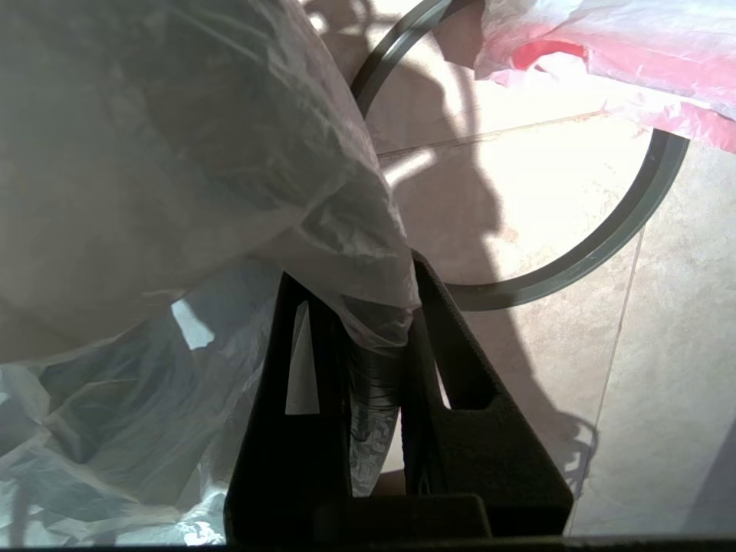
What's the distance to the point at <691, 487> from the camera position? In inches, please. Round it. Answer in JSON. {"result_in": 27}
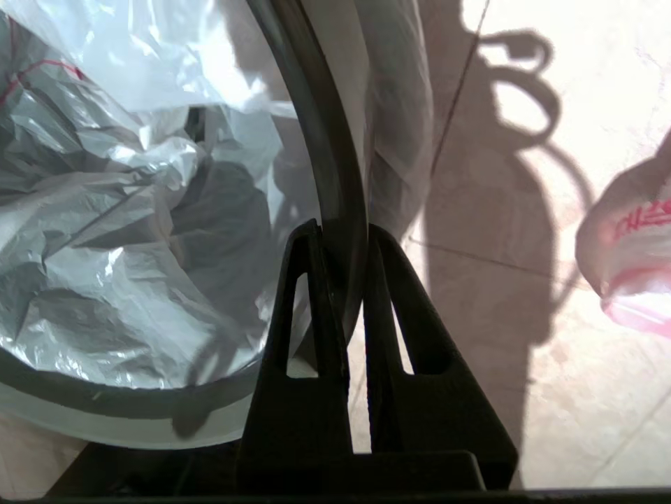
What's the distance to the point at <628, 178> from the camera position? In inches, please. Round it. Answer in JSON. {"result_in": 15}
